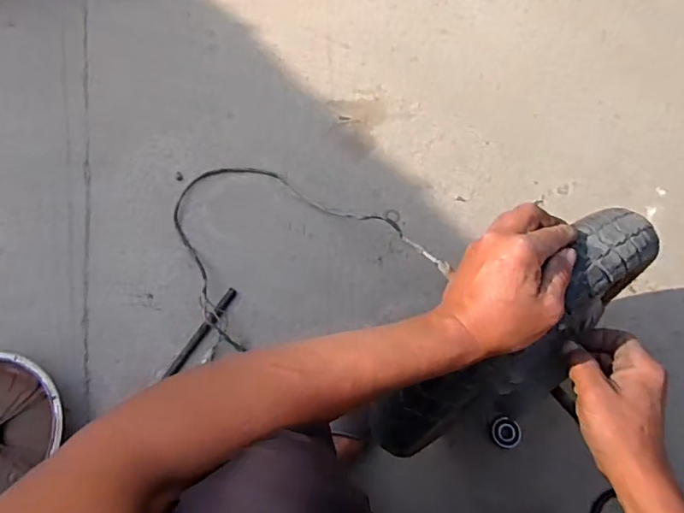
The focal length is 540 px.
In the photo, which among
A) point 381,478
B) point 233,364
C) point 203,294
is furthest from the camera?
point 203,294

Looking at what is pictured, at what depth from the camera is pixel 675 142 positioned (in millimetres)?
849

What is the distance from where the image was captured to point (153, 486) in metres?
0.28

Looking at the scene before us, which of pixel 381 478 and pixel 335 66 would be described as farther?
pixel 335 66

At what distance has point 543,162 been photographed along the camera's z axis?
86.7cm

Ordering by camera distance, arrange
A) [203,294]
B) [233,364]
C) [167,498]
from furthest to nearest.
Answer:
[203,294] > [233,364] > [167,498]

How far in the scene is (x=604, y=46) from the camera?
924 mm

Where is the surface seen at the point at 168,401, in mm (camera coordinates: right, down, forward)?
(-102, 85, 316)

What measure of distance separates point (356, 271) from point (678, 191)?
50.4 cm

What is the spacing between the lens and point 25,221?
817 millimetres

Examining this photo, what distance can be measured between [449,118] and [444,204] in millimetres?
161

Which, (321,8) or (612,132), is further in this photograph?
(321,8)

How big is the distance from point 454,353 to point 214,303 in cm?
46.2

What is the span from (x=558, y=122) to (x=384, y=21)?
348mm

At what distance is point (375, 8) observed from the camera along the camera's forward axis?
3.164 feet

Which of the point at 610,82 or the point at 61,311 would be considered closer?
the point at 61,311

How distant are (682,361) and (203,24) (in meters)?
0.93

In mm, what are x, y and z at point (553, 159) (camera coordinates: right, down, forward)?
(340, -156, 867)

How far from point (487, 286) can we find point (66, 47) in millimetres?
874

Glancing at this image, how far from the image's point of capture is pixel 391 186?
0.86 m

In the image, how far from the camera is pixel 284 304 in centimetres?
78.6

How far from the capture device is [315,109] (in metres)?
0.89

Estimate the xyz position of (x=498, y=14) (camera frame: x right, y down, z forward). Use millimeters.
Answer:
(276, -427, 955)
